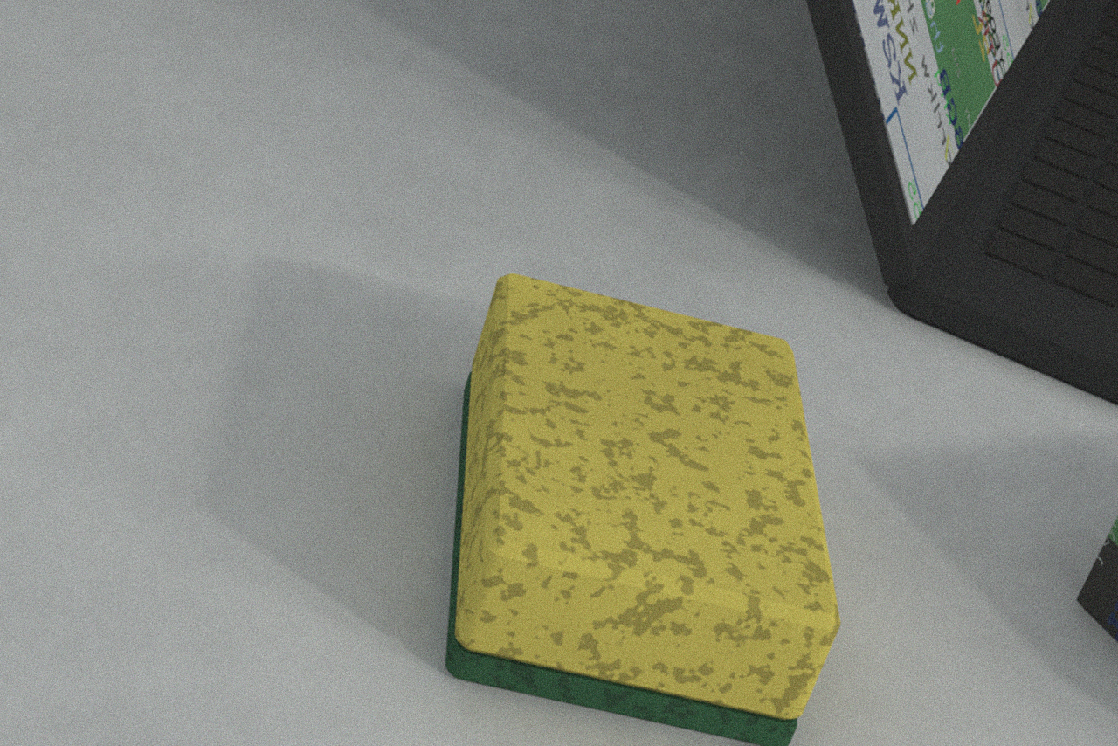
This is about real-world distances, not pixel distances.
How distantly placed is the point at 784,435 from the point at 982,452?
3.78 inches

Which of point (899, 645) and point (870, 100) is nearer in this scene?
point (899, 645)

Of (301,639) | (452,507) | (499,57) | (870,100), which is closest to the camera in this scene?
(301,639)

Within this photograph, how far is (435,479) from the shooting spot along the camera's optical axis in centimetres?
44.8

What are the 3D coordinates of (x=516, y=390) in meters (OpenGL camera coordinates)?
(-0.008, -0.003, -0.425)

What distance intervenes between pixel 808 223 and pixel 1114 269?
3.17 inches

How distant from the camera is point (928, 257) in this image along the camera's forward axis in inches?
22.45

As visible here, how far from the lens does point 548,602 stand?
1.270 ft

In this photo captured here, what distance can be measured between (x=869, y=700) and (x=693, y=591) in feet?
0.188

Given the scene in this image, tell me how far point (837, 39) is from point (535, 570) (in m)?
0.206

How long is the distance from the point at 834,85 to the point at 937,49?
7.4 centimetres

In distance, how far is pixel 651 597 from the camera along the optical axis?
38.7 centimetres

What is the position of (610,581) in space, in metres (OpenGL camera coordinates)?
(0.009, -0.035, -0.385)

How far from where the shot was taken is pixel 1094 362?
55.2cm

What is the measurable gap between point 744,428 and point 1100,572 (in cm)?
8.8

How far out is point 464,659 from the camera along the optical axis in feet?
1.292

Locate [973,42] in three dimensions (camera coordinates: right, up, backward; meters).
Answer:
(0.118, 0.094, -0.645)

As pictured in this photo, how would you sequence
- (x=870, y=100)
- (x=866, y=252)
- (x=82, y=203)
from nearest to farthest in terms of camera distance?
(x=82, y=203)
(x=870, y=100)
(x=866, y=252)

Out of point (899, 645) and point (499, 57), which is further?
point (499, 57)

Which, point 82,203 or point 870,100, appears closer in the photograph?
point 82,203

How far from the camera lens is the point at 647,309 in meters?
0.466

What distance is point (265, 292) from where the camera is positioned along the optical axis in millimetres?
491

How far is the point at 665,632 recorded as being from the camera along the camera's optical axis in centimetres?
39.1
